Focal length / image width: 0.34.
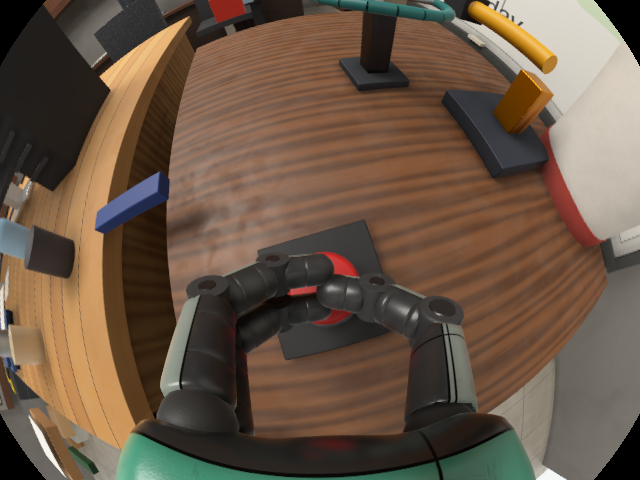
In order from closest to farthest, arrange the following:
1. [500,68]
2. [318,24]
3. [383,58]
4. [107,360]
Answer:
[107,360]
[383,58]
[318,24]
[500,68]

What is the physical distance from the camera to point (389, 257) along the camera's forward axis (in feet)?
0.689

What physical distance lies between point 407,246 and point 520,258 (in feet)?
0.551

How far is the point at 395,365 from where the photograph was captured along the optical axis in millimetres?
182

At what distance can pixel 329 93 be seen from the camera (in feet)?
0.907

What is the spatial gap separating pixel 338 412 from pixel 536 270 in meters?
0.302

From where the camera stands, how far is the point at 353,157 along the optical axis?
0.242 m

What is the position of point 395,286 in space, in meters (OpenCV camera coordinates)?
(0.035, 0.021, 0.095)

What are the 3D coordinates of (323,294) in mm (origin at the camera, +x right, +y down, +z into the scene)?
(2, 26, 102)

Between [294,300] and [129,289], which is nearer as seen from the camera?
[294,300]

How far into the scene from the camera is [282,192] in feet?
0.773

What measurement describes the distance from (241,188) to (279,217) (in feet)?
0.205

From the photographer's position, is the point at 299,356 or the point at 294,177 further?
the point at 294,177

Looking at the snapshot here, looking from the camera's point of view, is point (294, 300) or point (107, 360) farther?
point (107, 360)

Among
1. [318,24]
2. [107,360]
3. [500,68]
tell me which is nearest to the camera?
[107,360]

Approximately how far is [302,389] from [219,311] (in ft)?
0.567

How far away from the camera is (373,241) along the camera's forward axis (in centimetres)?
21.5

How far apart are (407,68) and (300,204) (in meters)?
0.336

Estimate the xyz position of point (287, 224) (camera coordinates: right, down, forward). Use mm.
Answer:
(-34, -16, 226)

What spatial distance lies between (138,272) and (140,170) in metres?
0.228

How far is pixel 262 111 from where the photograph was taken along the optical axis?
0.274 metres

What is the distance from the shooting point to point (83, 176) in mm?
242

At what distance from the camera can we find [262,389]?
0.182 metres
